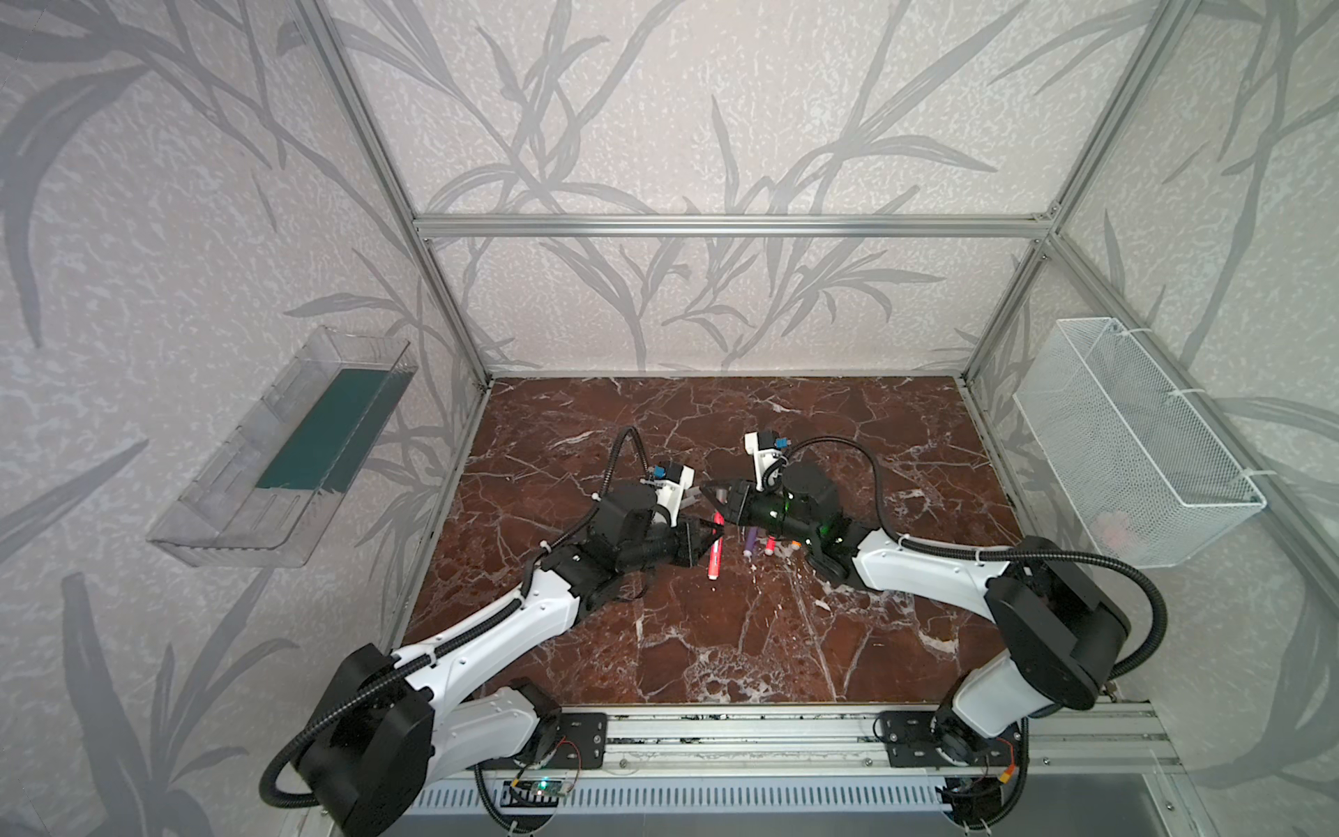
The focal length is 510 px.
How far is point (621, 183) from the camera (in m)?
0.926
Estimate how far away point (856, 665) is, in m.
0.826
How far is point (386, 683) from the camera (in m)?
0.414
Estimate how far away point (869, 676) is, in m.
0.815
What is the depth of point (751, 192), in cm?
94.7
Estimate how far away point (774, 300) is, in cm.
112.8
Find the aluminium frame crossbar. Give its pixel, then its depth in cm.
(431, 228), 95.5 cm
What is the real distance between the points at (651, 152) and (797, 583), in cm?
79.5
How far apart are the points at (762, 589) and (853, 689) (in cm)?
20.6
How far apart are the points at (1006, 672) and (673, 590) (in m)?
0.525
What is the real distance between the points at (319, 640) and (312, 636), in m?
0.017
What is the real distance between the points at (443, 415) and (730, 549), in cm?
68.9
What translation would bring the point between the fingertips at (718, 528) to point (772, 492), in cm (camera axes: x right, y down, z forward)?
7.8, -6.2, -4.4
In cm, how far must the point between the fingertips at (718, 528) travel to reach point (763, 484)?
11.0
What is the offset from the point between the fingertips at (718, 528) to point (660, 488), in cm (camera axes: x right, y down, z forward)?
-8.4, -7.0, -6.5
